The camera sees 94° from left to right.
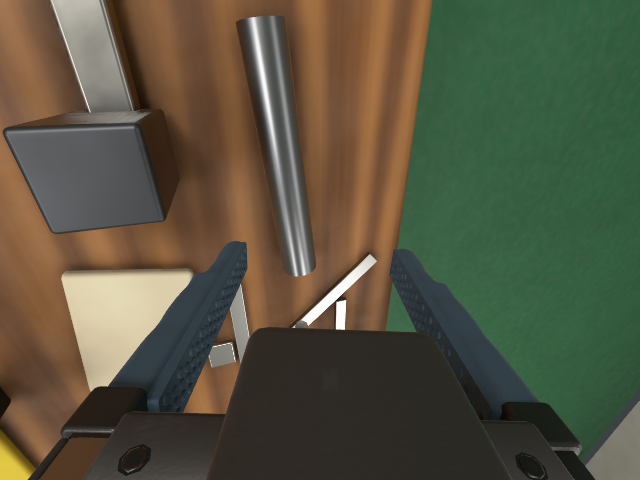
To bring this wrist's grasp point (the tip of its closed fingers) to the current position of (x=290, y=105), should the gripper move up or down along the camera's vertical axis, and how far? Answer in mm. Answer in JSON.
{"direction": "up", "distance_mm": 98}

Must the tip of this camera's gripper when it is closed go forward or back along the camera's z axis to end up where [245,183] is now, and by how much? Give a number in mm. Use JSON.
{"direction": "forward", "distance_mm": 67}

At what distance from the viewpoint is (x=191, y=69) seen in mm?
191

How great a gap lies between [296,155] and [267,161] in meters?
0.021

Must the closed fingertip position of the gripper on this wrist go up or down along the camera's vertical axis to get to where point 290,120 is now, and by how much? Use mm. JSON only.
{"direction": "up", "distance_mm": 89}

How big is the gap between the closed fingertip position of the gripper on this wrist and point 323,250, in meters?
0.118

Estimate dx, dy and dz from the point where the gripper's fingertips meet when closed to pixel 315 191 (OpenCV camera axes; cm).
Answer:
(-0.4, -5.2, 8.7)

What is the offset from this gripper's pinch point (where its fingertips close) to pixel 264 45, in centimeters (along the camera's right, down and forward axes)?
(-3.2, -12.3, 0.3)

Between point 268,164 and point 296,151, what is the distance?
0.022m

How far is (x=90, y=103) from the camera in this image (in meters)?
0.170

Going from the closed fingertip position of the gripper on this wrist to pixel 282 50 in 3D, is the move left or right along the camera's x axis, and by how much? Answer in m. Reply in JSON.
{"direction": "left", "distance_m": 0.022}

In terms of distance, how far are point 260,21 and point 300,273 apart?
0.175 meters

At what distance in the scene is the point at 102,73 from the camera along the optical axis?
0.166 metres

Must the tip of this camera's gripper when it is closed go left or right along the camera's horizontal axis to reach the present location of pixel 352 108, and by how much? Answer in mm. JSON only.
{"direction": "right", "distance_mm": 25}

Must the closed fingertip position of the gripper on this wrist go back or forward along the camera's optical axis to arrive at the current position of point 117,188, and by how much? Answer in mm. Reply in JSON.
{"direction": "back", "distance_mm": 25}

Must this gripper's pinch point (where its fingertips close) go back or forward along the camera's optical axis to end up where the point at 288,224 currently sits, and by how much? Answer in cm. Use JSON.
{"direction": "forward", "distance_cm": 6.2}

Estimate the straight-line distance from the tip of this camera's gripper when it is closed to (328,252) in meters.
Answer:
0.121

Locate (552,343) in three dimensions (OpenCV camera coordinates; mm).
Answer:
(1780, 793, 2283)

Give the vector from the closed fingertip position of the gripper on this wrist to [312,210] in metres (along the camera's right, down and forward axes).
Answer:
(-0.007, -0.037, 0.095)

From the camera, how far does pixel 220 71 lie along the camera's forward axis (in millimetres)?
196
